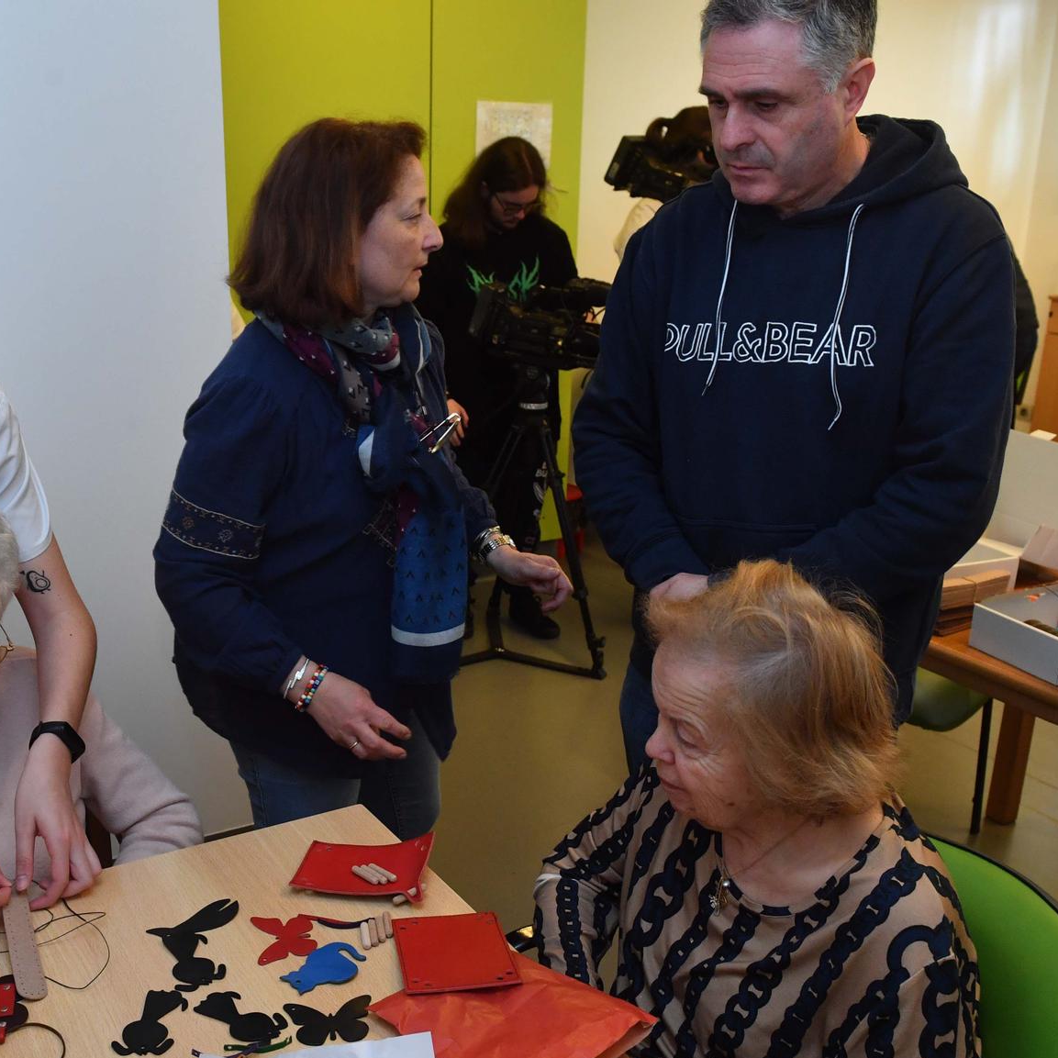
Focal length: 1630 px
Measured in 3D, the distance from the camera tripod at column 545, row 443 to the white cardboard box at column 1041, row 515 is 155 cm.
In camera coordinates, the white cardboard box at column 1041, row 515 has a depth of 307 cm.
Judging by eye, the camera tripod is 437 cm from the camera.
Of the red leather tray at column 347, row 856 and the orange tissue paper at column 521, row 1034, the one nearer the lens is the orange tissue paper.
